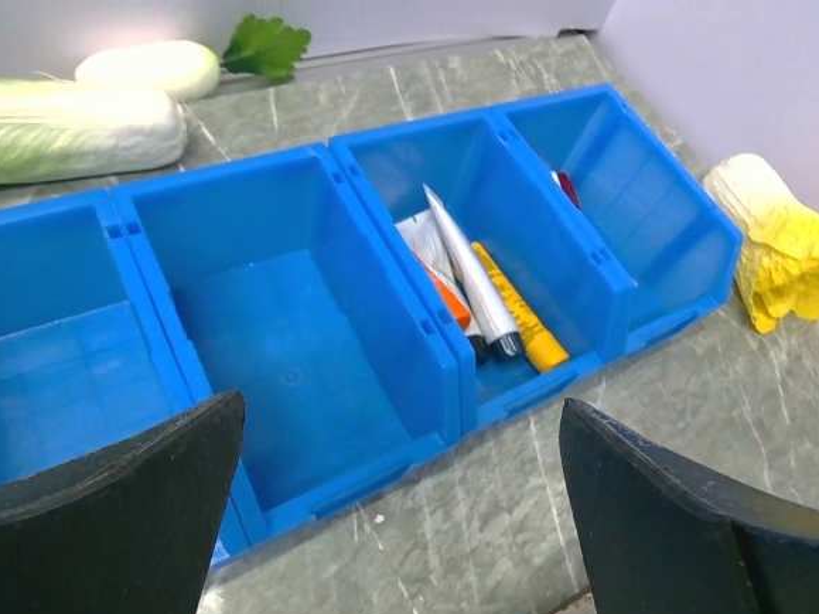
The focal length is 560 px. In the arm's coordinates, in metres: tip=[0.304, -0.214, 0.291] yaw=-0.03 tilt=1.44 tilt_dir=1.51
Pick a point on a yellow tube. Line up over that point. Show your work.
Yellow tube: pixel (545, 352)
Where the gripper would land: (317, 573)
Error right in the image ≈ 0.170 m
Error up in the image ≈ 0.181 m
Image right, in the arm's axes = (cos(yaw), sin(yaw)) = (cos(-0.03), sin(-0.03)) = (1.000, -0.030)
Image up, in the arm's axes = (-sin(yaw), cos(yaw)) = (0.030, 1.000)
Move = error right * image right + error up * image up = 0.170 * (1.000, -0.030) + 0.181 * (0.030, 1.000) = (0.175, 0.176) m
Goal = tip + move = (0.304, -0.214) + (0.175, 0.176) = (0.479, -0.038) m
Distance to move = sqrt(0.175^2 + 0.176^2) = 0.248 m
Lined up to begin with (within 0.02 m)? 0.248 >= 0.02, so no
